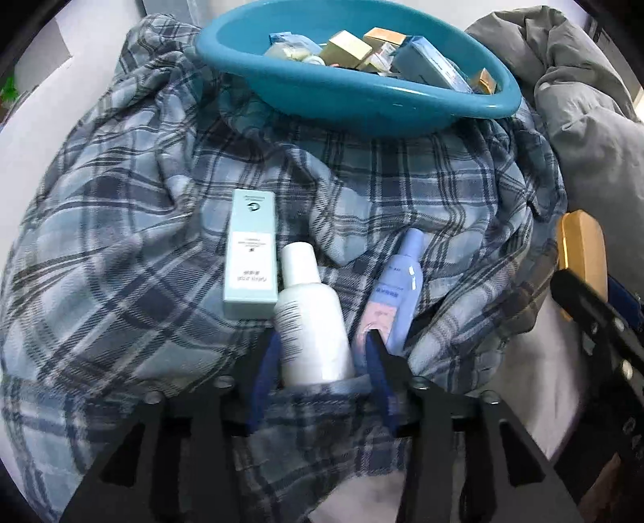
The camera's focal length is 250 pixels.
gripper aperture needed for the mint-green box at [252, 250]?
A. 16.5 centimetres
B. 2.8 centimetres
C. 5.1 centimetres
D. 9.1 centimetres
B. 2.8 centimetres
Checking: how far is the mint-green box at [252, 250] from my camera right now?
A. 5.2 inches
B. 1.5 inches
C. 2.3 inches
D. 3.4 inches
A. 5.2 inches
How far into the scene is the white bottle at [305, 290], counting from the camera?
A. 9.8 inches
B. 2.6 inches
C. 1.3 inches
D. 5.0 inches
D. 5.0 inches
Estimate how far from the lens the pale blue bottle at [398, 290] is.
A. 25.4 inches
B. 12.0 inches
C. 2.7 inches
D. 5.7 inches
D. 5.7 inches
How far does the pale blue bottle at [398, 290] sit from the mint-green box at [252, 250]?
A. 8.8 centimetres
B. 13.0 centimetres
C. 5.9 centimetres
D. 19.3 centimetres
A. 8.8 centimetres
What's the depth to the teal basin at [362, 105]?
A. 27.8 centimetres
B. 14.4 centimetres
B. 14.4 centimetres
